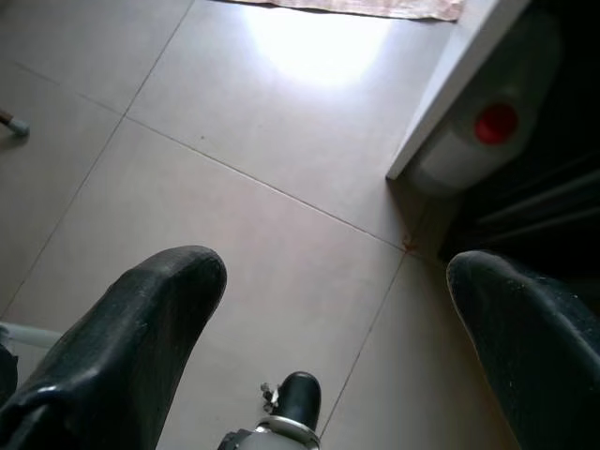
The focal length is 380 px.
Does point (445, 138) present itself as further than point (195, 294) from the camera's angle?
Yes

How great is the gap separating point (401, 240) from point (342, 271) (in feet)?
0.376

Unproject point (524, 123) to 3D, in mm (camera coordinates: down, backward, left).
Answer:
(-111, -423, -250)

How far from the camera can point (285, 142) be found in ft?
2.251

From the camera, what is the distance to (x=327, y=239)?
2.145ft

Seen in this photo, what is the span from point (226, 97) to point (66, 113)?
332 millimetres

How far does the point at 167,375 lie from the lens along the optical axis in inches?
2.91

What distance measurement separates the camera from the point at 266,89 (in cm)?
70.5

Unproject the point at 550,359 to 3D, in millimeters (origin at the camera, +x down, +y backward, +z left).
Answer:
(23, -64, -42)

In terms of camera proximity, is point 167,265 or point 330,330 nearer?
point 167,265

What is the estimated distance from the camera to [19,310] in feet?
2.154

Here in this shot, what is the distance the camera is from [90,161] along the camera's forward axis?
2.330 ft

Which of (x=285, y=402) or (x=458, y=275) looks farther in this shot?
(x=285, y=402)

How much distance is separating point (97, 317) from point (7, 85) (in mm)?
975

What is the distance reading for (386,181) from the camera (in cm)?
66.5

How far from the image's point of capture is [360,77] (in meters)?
0.699

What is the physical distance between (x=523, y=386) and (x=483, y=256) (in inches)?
1.19

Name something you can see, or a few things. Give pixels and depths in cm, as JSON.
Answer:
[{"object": "red cap", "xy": [497, 123], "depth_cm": 42.3}]
